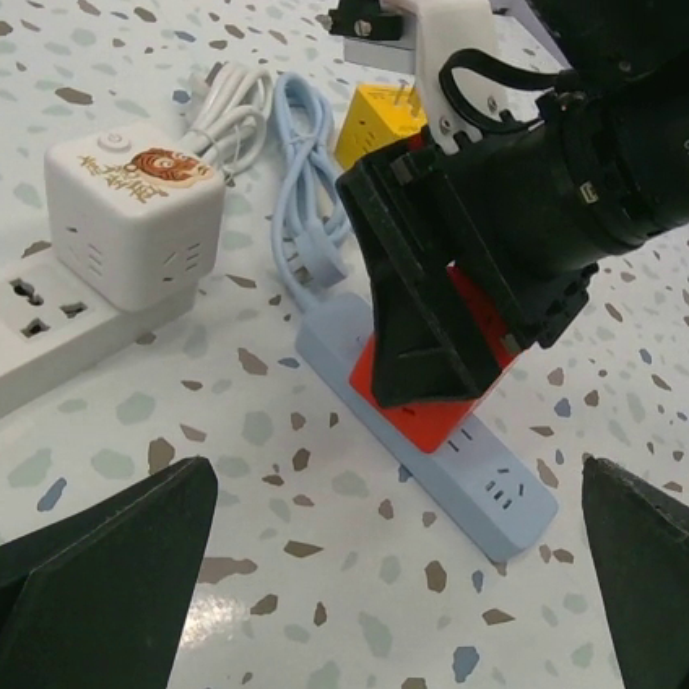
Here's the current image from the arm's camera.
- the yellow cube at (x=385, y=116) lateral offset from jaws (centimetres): 2.1 to the left
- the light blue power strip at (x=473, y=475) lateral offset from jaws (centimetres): 3.1 to the right
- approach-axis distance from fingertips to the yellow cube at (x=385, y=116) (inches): 13.5
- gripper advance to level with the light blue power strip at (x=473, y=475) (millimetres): 99
